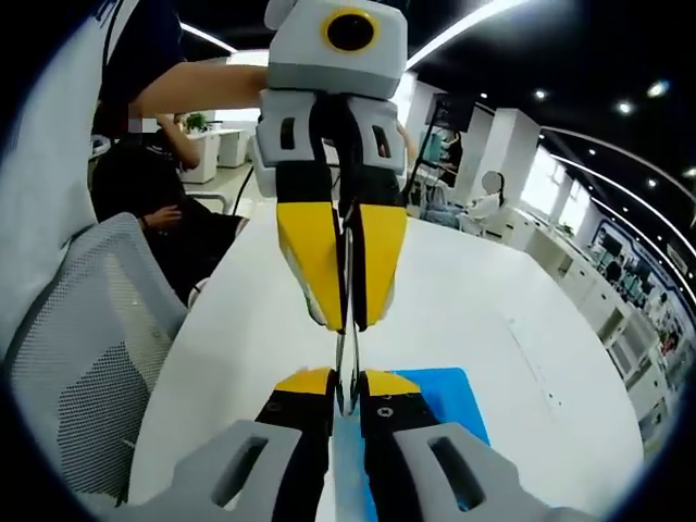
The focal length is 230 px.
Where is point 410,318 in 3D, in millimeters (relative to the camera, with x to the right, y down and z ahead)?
(98, 85, 359)

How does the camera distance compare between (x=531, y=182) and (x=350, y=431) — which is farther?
(x=531, y=182)

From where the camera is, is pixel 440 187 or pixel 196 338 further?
pixel 440 187

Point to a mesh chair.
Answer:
(99, 327)

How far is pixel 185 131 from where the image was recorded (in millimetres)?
2318

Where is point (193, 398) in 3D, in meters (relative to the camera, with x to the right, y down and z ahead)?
(-0.164, 0.138, 0.168)

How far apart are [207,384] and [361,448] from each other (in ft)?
0.573

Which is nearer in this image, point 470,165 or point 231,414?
point 231,414

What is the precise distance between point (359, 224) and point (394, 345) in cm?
25.6

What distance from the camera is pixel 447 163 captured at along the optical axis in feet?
5.451

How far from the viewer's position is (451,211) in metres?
2.150

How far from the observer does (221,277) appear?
32.7 centimetres

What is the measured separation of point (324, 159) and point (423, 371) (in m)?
0.217

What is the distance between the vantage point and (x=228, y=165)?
3279 mm

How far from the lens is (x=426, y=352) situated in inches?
11.95

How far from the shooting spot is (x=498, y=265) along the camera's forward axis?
0.646 metres

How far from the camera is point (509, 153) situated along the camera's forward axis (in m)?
2.909

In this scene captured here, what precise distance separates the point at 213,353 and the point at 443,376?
0.878ft
